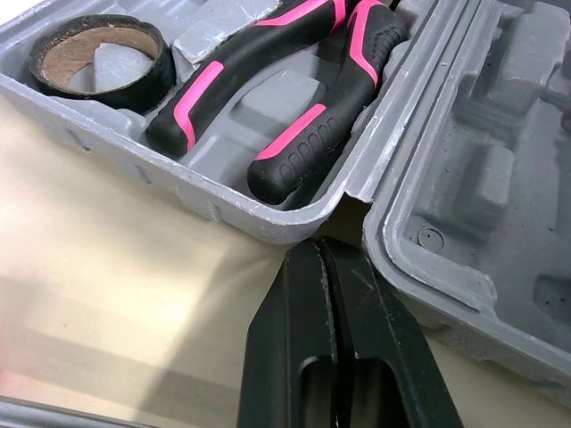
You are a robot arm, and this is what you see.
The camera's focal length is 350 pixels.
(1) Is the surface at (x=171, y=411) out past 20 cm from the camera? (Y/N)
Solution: N
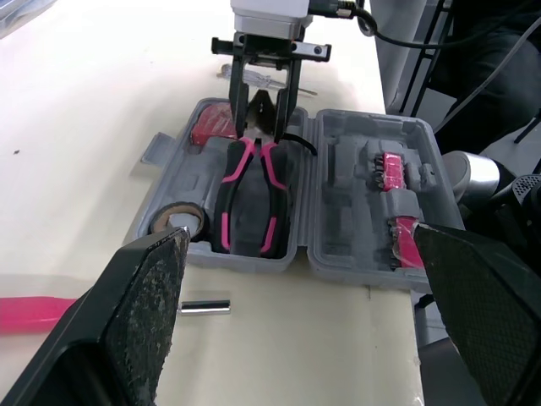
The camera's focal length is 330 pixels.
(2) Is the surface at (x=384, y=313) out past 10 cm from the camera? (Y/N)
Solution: Y
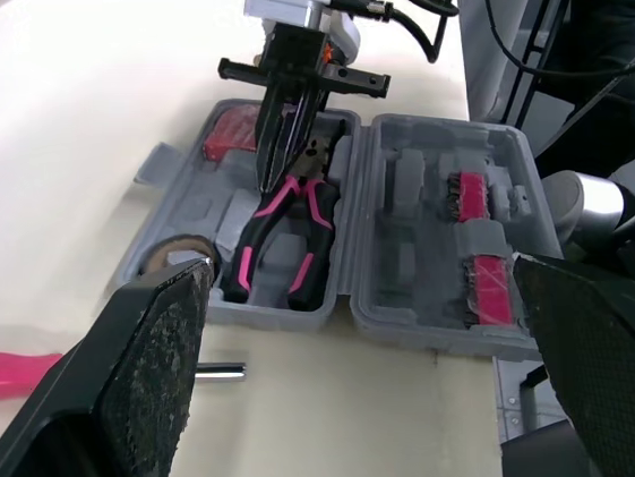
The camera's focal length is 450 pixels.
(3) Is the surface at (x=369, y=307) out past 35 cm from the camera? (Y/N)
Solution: N
